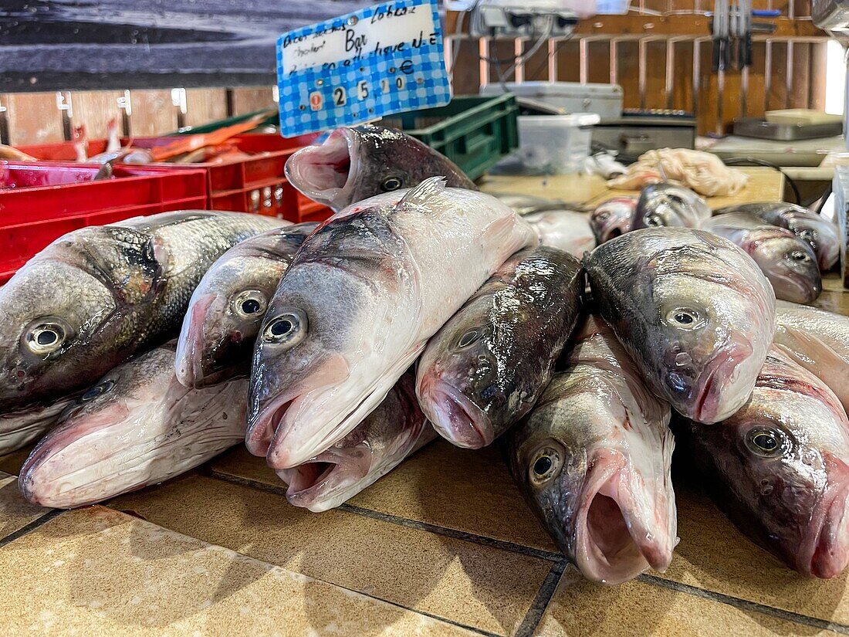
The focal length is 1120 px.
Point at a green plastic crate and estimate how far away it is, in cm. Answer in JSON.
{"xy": [466, 129], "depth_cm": 193.4}
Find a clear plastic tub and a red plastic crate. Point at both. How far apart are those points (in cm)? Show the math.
Clear plastic tub: at (551, 144), depth: about 251.9 cm
Red plastic crate: at (230, 177), depth: about 149.3 cm
Gap across the image: about 58.2 cm
Depth gap = 251.9 - 149.3 = 102.6 cm
Straight-line distance = sqrt(gap across the image^2 + depth gap^2) = sqrt(58.2^2 + 102.6^2) = 118.0 cm
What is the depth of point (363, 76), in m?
1.478
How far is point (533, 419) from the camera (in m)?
1.091
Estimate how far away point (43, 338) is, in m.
1.133
